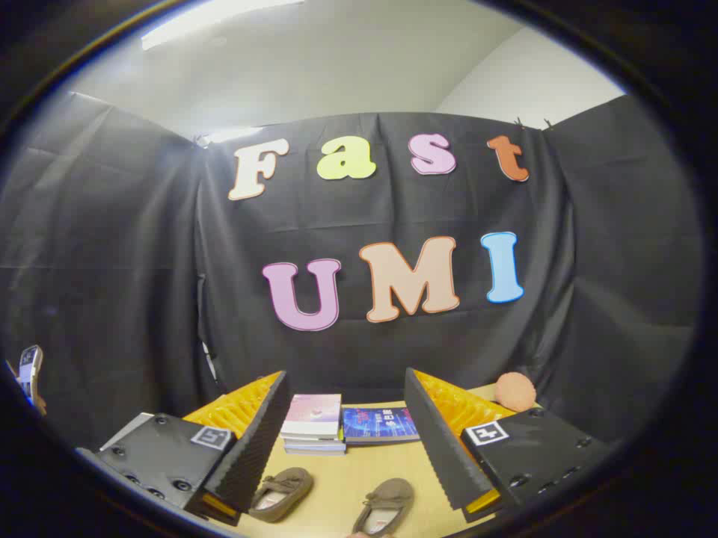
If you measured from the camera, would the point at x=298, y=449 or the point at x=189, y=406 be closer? I'd say the point at x=298, y=449.
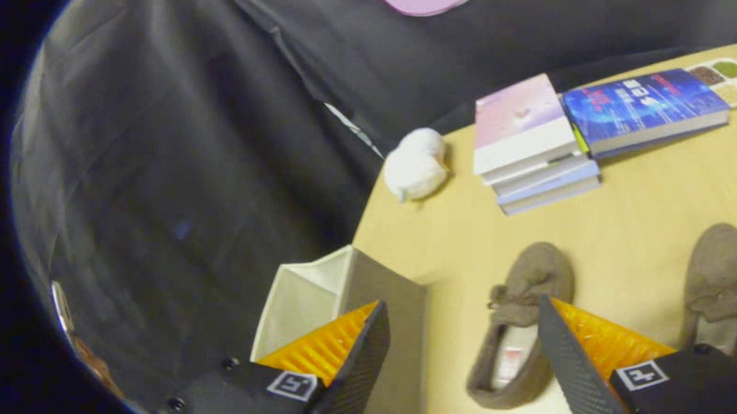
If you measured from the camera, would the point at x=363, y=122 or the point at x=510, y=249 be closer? I'd say the point at x=510, y=249.
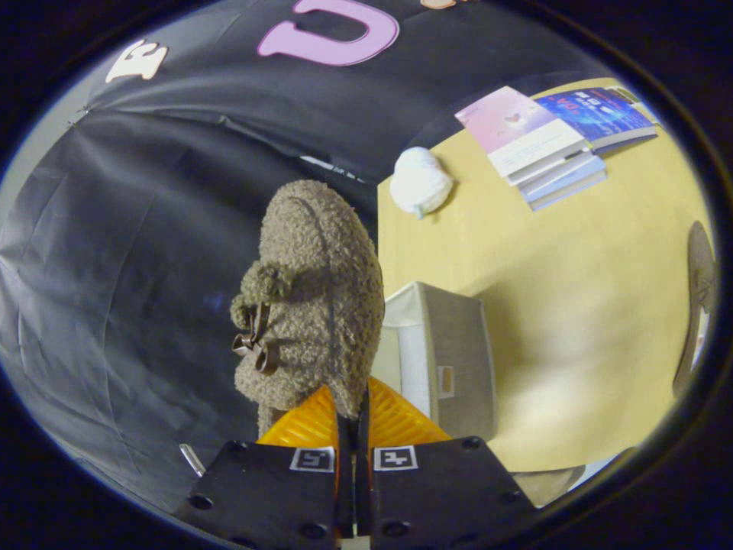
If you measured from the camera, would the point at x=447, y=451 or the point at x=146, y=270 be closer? I'd say the point at x=447, y=451.
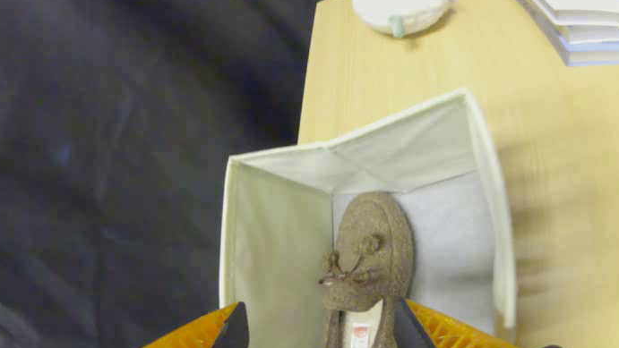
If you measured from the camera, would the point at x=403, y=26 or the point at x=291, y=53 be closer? I'd say the point at x=403, y=26.
